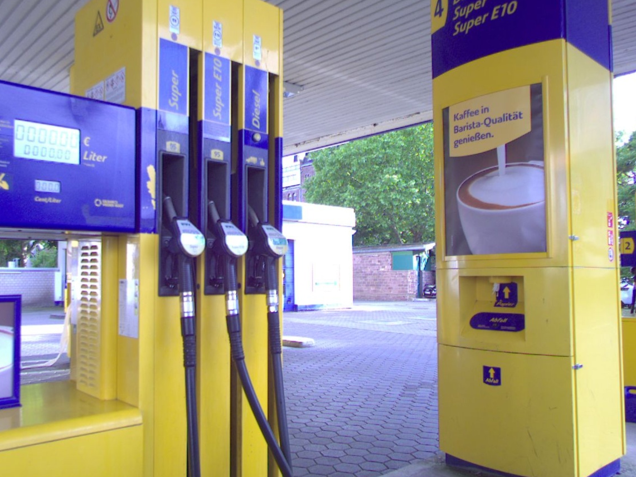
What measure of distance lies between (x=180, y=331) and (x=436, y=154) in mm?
11269

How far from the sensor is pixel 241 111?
191 centimetres

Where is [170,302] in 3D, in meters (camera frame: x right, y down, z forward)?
(-5.54, 2.33, 20.23)

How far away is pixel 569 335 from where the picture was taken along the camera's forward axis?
1579 centimetres

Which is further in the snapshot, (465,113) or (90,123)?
(465,113)

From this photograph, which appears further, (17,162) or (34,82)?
(34,82)

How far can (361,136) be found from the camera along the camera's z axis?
13333mm

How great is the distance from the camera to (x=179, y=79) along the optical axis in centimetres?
171

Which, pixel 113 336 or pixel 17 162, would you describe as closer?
pixel 17 162

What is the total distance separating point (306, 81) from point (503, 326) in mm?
17454

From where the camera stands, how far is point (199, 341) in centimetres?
1179

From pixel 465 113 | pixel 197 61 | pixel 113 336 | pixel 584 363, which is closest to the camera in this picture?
pixel 197 61

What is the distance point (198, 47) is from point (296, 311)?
21889mm

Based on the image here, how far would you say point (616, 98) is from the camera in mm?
4065

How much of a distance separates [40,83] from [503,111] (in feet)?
10.0

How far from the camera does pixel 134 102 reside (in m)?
1.36

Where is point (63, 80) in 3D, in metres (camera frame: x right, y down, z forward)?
(-0.60, -0.36, 1.25)

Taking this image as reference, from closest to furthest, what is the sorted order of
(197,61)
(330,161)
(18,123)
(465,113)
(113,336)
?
(18,123) → (197,61) → (465,113) → (113,336) → (330,161)

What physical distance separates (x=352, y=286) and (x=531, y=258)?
22603 mm

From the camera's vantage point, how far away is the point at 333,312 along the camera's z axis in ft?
75.7

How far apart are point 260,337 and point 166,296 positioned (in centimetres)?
1053

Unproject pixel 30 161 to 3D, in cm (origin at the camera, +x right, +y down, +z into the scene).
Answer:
(-75, -20, 136)

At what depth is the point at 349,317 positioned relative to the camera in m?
20.8
